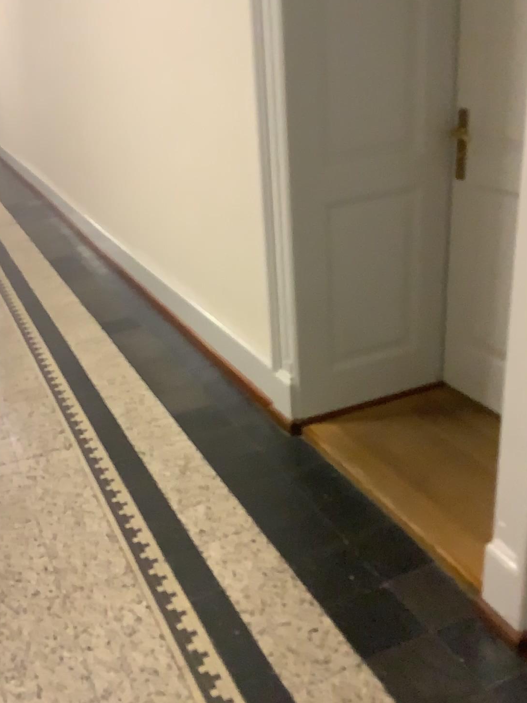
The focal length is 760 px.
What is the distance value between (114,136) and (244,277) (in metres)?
1.85

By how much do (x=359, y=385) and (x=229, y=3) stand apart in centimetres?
144

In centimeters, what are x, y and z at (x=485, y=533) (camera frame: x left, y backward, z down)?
(-63, -217, 51)

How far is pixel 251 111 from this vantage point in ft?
8.79

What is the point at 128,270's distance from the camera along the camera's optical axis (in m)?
4.88

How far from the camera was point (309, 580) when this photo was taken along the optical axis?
6.87 ft

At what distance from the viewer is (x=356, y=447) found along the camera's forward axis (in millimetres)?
2641

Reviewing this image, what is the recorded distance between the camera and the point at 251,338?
10.2 feet

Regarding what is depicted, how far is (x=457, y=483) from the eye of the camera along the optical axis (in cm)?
241

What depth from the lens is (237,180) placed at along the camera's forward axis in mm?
2926

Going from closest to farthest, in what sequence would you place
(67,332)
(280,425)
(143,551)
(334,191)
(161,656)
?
(161,656)
(143,551)
(334,191)
(280,425)
(67,332)

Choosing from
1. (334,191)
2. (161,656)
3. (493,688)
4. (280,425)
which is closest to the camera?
(493,688)

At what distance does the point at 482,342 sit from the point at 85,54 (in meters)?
3.12

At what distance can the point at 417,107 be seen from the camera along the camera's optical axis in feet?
8.30

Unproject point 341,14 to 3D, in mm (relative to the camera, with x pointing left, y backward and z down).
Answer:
(-234, -2279, -1009)

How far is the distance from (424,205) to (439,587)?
51.7 inches

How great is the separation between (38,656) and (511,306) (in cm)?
141

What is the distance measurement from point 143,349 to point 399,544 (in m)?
1.79

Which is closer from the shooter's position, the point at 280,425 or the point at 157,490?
the point at 157,490

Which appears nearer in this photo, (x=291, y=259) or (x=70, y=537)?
(x=70, y=537)

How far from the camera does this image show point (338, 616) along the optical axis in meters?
1.96

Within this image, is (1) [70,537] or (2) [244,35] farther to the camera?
(2) [244,35]

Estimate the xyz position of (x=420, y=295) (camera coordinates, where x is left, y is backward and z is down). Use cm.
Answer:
(-58, -282, -21)
